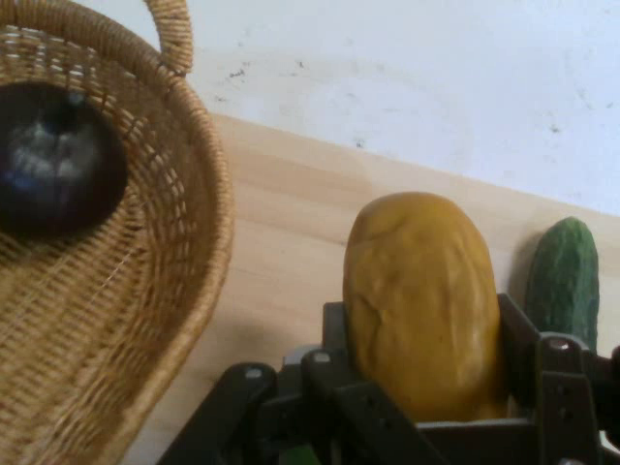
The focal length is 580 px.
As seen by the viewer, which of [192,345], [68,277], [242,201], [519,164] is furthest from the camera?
[519,164]

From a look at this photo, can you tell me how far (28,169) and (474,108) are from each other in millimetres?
314

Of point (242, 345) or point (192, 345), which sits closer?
point (192, 345)

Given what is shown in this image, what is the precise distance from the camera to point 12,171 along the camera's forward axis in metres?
0.27

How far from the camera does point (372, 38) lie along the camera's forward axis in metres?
0.46

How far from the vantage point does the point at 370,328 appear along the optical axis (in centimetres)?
15.9

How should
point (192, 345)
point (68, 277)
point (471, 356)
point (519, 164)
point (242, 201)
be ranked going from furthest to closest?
point (519, 164) > point (242, 201) > point (68, 277) > point (192, 345) > point (471, 356)

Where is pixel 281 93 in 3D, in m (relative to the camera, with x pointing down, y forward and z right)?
(-0.100, 0.424, -0.021)

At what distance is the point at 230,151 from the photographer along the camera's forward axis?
0.39 metres

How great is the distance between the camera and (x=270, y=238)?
1.197ft

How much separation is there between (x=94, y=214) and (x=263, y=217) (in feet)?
0.36

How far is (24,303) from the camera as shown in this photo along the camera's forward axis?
0.31m

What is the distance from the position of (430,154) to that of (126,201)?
8.34 inches

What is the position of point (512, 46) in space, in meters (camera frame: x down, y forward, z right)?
(-0.151, 0.480, 0.164)

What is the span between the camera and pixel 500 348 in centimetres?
15.8

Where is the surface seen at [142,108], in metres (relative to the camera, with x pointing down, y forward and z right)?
(-0.069, 0.329, -0.094)

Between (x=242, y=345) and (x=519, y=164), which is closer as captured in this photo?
(x=242, y=345)

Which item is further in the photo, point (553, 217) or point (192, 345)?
point (553, 217)

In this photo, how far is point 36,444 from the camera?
27.5cm

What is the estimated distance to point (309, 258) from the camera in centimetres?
36.3

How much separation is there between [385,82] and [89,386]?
0.962ft

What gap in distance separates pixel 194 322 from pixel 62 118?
0.383 ft

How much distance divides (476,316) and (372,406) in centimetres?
5.8
